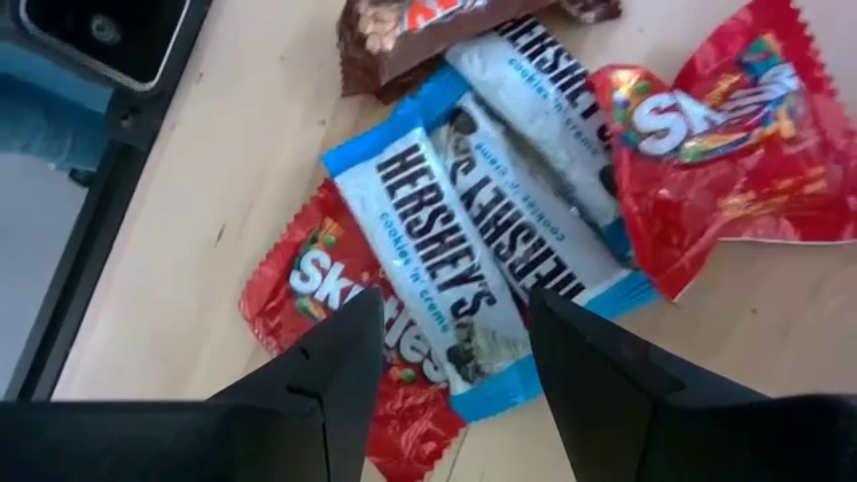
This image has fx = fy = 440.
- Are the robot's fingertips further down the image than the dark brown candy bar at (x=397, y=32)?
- Yes
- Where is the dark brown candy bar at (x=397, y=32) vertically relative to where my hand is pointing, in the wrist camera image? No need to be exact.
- 67 millimetres up
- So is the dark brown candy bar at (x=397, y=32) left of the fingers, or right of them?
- Left
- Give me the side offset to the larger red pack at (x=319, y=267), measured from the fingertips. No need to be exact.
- 44 millimetres left
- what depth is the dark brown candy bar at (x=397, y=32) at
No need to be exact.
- 125 millimetres
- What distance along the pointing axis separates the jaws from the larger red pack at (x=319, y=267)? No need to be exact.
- 29 millimetres
